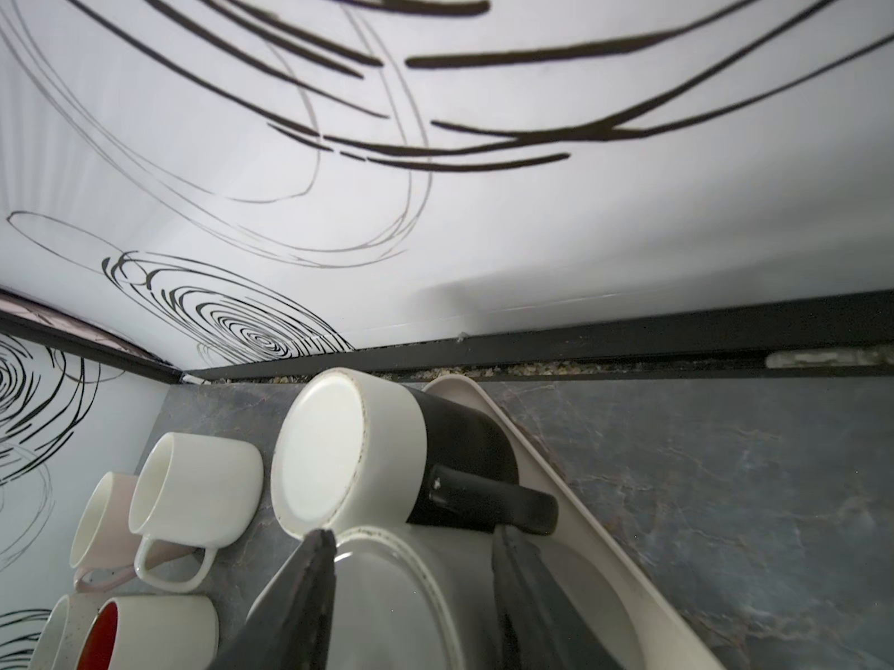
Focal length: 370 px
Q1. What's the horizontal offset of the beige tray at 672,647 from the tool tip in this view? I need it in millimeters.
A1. 97 mm to the right

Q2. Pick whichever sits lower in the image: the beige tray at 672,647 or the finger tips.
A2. the beige tray at 672,647

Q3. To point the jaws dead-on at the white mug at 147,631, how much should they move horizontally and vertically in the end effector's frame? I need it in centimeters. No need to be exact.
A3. 21 cm to the left; 24 cm down

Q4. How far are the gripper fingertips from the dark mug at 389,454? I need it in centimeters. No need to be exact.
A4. approx. 5 cm

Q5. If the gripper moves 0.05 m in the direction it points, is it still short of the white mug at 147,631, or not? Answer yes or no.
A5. yes

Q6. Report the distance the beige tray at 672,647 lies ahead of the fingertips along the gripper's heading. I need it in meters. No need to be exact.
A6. approx. 0.01 m

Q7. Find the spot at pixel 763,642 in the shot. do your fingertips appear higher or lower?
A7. higher

